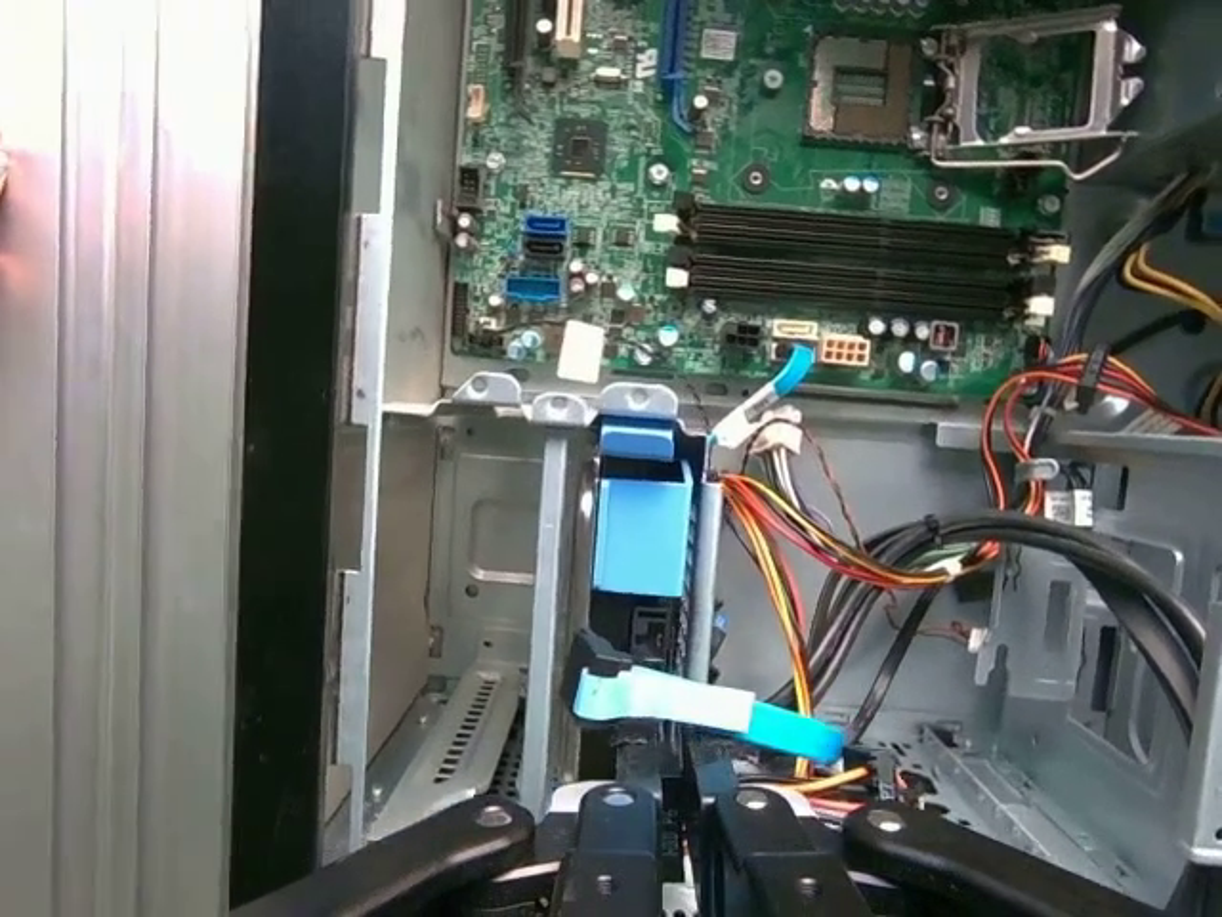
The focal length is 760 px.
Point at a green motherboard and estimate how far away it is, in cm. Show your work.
Location: (697, 180)
Endpoints: (455, 198), (1060, 198)
Apparent size = 1060 - 455 = 605 px
Physical size ≈ 24.4 cm
Depth = focal length × physical size / apparent size = 760 × 24.4 / 605 = 30.7 cm
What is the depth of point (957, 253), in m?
0.302
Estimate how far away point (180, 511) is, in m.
0.340
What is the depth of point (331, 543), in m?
0.162
